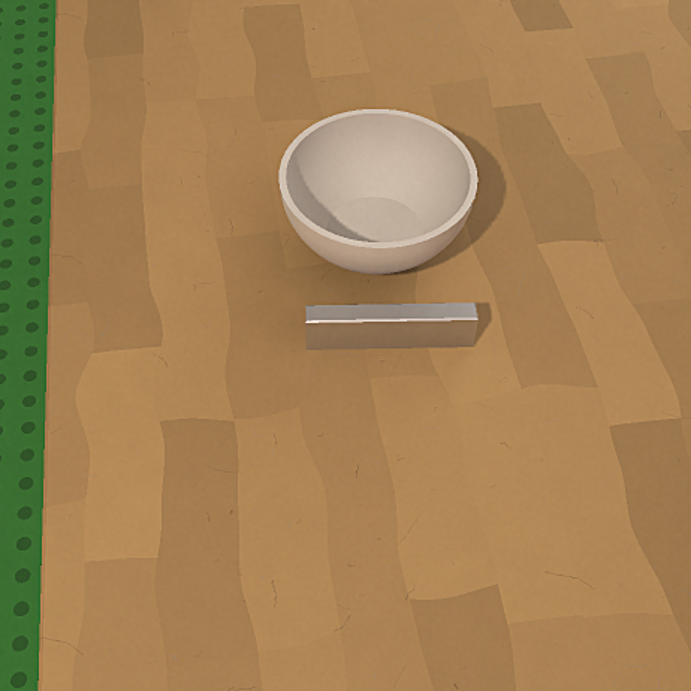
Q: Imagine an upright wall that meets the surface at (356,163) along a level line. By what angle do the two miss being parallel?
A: roughly 33 degrees
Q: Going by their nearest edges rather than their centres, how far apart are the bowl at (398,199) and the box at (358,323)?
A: roughly 0.7in
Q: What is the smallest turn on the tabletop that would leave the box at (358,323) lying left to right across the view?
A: roughly 2 degrees
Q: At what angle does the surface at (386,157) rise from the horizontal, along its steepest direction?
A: roughly 60 degrees
